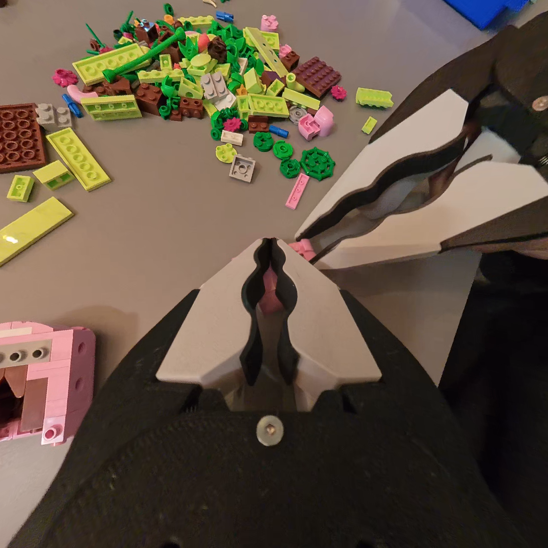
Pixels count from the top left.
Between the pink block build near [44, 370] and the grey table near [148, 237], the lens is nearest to the pink block build.
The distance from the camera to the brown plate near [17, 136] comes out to 14.8 centimeters.
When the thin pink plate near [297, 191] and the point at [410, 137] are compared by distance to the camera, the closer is the point at [410, 137].
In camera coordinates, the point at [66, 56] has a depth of 17.4 centimeters.
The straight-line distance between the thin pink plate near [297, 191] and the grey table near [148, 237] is 11.0 centimeters.
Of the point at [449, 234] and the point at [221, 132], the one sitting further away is the point at [221, 132].
